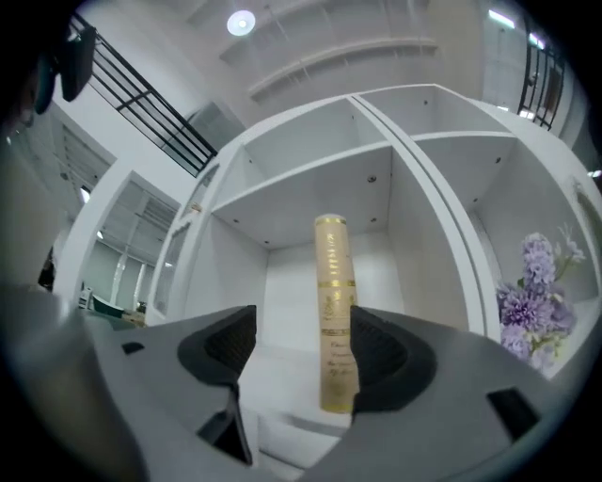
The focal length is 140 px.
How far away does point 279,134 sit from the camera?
1.369 feet

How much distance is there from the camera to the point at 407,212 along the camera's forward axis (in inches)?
7.05

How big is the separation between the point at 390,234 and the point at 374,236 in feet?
0.155

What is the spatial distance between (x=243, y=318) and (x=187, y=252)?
0.284 m

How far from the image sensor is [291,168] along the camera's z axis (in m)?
0.533

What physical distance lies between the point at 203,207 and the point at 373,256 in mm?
445

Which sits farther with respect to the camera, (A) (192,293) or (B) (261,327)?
(B) (261,327)

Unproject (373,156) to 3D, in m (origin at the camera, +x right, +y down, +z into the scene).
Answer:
(0.108, -0.122, 0.182)

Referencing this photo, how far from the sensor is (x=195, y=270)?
0.818 ft

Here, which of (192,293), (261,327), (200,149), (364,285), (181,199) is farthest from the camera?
(200,149)

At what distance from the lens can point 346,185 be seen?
237 millimetres

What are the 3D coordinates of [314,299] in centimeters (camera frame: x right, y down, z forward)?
(3.5, 16.2, 35.7)

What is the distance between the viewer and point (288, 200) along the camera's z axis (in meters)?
0.277

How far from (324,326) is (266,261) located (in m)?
0.364

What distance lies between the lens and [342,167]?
0.204 meters

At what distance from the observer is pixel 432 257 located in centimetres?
12.5

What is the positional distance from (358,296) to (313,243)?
197 mm

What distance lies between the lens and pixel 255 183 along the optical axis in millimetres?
492

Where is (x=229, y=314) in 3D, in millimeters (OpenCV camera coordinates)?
(-36, 37, 60)

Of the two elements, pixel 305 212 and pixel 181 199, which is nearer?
pixel 305 212

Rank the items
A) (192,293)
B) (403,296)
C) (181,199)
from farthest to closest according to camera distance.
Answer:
1. (181,199)
2. (403,296)
3. (192,293)

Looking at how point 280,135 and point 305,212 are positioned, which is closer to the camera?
point 305,212

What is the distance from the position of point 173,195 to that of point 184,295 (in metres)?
1.756
